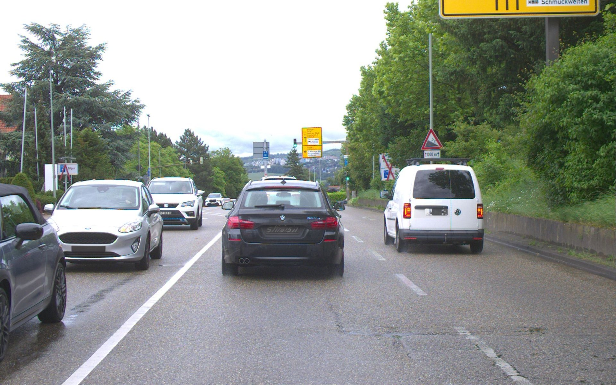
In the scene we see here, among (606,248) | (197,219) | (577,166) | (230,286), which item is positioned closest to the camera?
(230,286)

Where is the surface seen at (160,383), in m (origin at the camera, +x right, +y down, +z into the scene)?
(-1.05, 1.40, 7.91)

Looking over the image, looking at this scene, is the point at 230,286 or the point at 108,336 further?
the point at 230,286

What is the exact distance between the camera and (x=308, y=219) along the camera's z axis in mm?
15390

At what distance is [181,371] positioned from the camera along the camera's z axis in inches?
329

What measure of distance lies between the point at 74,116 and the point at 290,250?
206 ft

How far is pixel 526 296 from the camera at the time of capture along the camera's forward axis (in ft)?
44.5

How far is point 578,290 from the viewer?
47.1ft

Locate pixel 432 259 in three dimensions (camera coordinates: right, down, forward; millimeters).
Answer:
(2234, 1253, 19507)

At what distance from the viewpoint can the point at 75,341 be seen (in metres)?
9.67

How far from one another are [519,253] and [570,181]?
254cm

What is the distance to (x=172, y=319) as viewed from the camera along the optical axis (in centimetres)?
1120

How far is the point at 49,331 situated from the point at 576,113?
511 inches

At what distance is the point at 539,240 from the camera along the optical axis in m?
23.4

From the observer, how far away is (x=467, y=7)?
80.9 ft

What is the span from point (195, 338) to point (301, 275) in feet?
19.7

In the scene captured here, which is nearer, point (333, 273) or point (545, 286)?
point (545, 286)

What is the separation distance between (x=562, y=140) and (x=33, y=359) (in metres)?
16.1

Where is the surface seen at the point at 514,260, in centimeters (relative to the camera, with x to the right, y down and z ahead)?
(367, 125, 1933)

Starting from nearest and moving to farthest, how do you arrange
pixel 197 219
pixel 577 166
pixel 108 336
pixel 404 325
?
pixel 108 336 → pixel 404 325 → pixel 577 166 → pixel 197 219

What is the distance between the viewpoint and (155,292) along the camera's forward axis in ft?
44.6

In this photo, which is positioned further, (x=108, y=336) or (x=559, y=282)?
(x=559, y=282)

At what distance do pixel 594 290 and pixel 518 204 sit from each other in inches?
530
